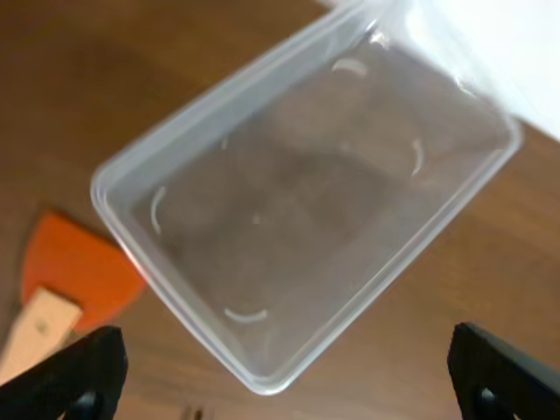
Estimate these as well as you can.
**From where the camera is, is the point at (102, 104) the more distant one compared to the point at (418, 25)? Yes or no?**
No.

**The point at (69, 161) and the point at (336, 197): which of them is farther from the lens?**
The point at (336, 197).

**What distance is the point at (191, 394) from the camera at? (Unit: meters)**
~0.329 m.

**Is distance camera to the point at (247, 264) smaller than 0.2 m? Yes or no?**
No.

**camera to the point at (449, 74) distance pls
(Unit: meters)**
~0.441 m.

**What's the as-the-crow-flies distance from the point at (336, 197) to the point at (449, 74)? (Unit: meters)**
~0.213 m.

**Could you tell me how far apart the point at (102, 104) and the point at (191, 394) really are? (Unit: meters)**
~0.267 m.

